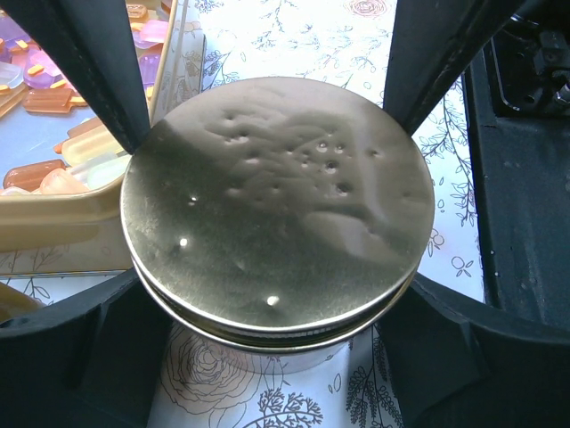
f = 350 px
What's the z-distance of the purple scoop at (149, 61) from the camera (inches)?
I'd say 7.9 inches.
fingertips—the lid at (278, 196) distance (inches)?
The fingertips are 2.6 inches from the lid at (278, 196).
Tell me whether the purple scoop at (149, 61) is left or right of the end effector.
Left, I think.
